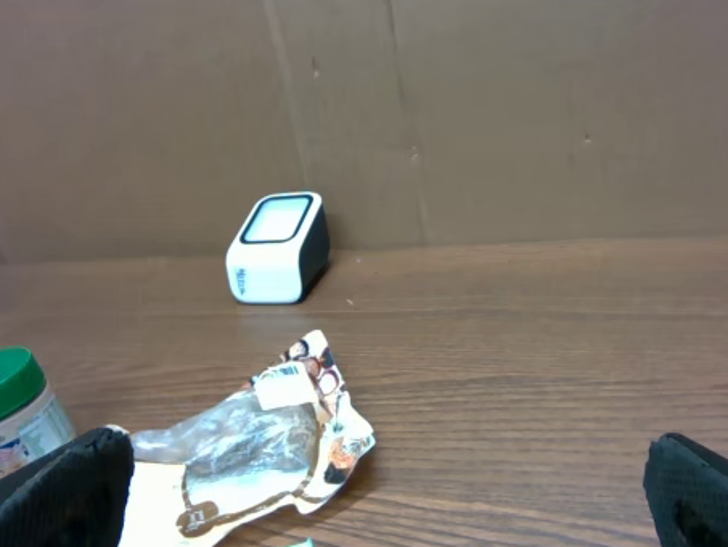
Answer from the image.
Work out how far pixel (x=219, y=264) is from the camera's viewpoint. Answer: From the lens, pixel (x=219, y=264) is about 72.1 centimeters away.
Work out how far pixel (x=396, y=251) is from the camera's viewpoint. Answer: From the lens, pixel (x=396, y=251) is about 65.0 centimeters away.
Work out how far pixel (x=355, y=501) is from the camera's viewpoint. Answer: From the lens, pixel (x=355, y=501) is about 32.1 centimeters away.
